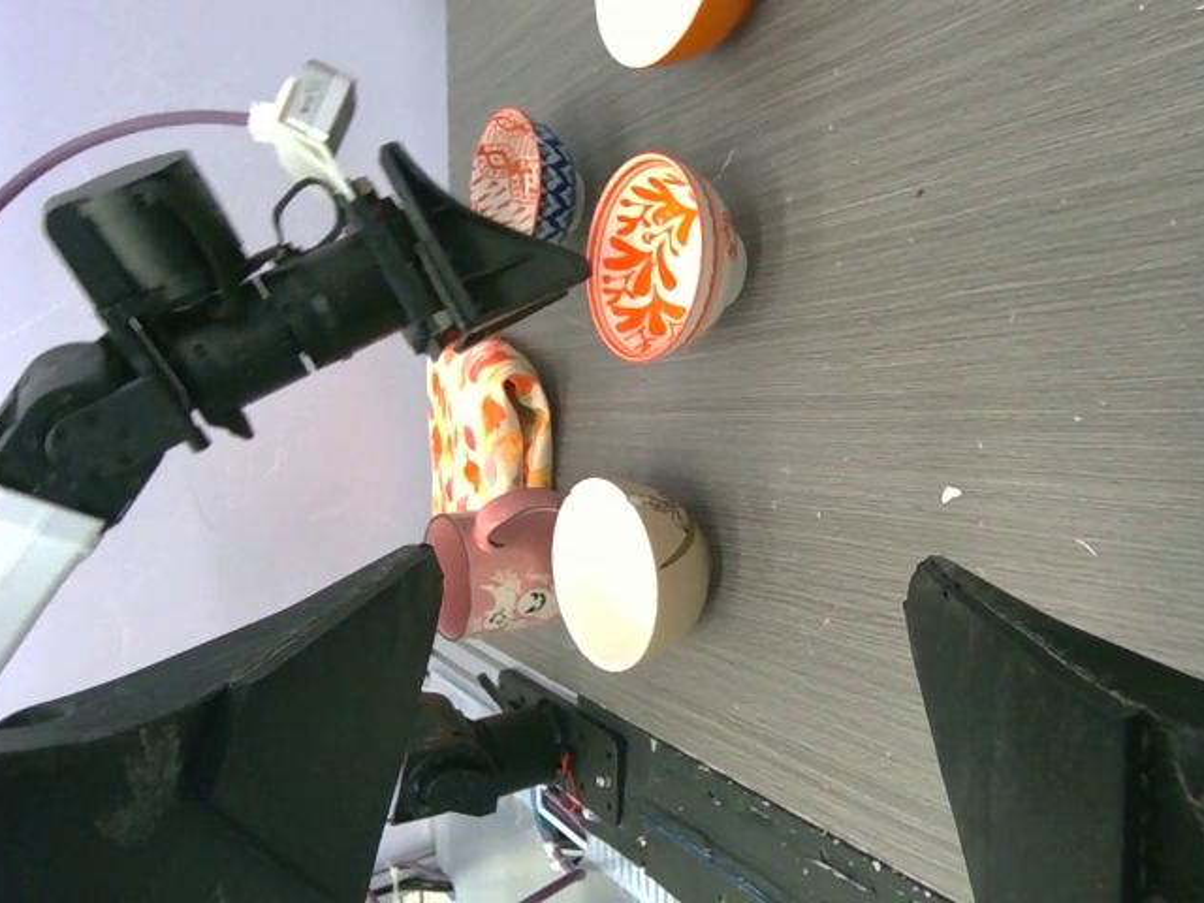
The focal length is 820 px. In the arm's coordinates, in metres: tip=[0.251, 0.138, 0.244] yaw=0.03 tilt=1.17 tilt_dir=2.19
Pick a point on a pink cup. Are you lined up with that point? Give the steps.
Pink cup: at (493, 540)
Going straight down, the gripper lands at: (1188, 510)
Gap right in the picture ≈ -0.369 m
Gap up in the picture ≈ -0.032 m
Picture right, in the arm's axes = (cos(yaw), sin(yaw)) = (cos(0.03), sin(0.03)) = (1.000, 0.030)
Picture up, in the arm's axes = (-sin(yaw), cos(yaw)) = (-0.030, 1.000)
Move = gap right × picture right + gap up × picture up = -0.369 × (1.000, 0.030) + (-0.032) × (-0.030, 1.000) = (-0.368, -0.043) m
Goal = tip + move = (0.251, 0.138) + (-0.368, -0.043) = (-0.117, 0.095) m
Length of the move = √((-0.368)² + (-0.043)²) = 0.371 m
Lined up (within 0.02 m)? 0.371 ≥ 0.02, so no
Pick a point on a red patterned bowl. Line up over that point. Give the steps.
Red patterned bowl: at (665, 249)
Going straight down, the gripper lands at: (1188, 510)
Gap right in the picture ≈ -0.229 m
Gap up in the picture ≈ 0.131 m
Picture right, in the arm's axes = (cos(yaw), sin(yaw)) = (cos(0.03), sin(0.03)) = (1.000, 0.030)
Picture up, in the arm's axes = (-sin(yaw), cos(yaw)) = (-0.030, 1.000)
Move = gap right × picture right + gap up × picture up = -0.229 × (1.000, 0.030) + 0.131 × (-0.030, 1.000) = (-0.233, 0.124) m
Goal = tip + move = (0.251, 0.138) + (-0.233, 0.124) = (0.018, 0.262) m
Length of the move = √((-0.233)² + 0.124²) = 0.264 m
Lined up to begin with (within 0.02 m)? 0.264 ≥ 0.02, so no
